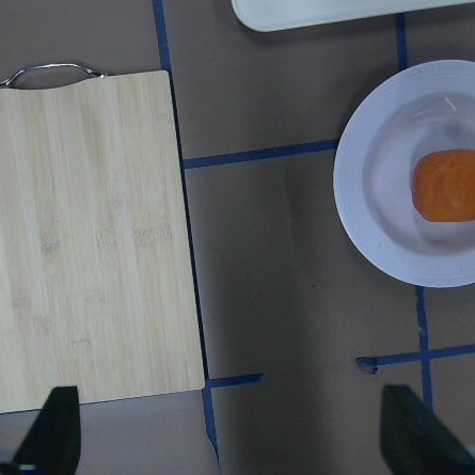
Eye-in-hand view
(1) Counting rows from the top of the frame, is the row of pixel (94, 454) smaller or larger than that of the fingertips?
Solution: larger
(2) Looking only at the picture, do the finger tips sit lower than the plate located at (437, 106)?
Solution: yes
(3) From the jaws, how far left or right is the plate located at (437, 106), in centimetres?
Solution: right by 23.3 centimetres
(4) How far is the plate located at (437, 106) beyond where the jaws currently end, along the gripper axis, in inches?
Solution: ~13.8 inches
